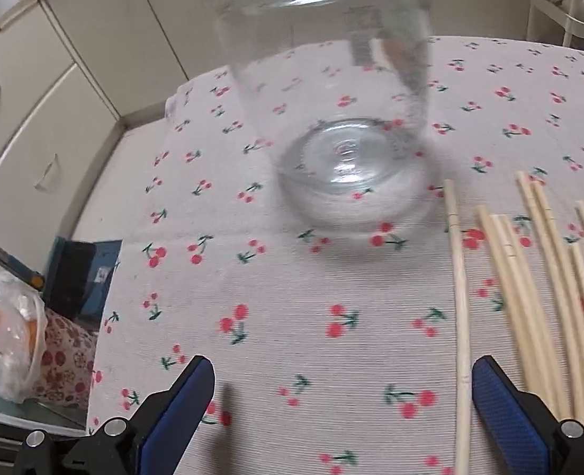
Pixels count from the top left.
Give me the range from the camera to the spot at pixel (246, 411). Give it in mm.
I'd say 113 mm.

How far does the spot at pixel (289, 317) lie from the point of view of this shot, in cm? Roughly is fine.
Close to 13 cm.

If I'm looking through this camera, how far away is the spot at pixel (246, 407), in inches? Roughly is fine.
The camera is 4 in from the spot at pixel (246, 407).

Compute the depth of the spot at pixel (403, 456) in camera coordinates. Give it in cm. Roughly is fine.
The depth is 9 cm.

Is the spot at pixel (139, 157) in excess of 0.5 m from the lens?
Yep

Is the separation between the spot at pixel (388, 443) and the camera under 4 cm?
Nope

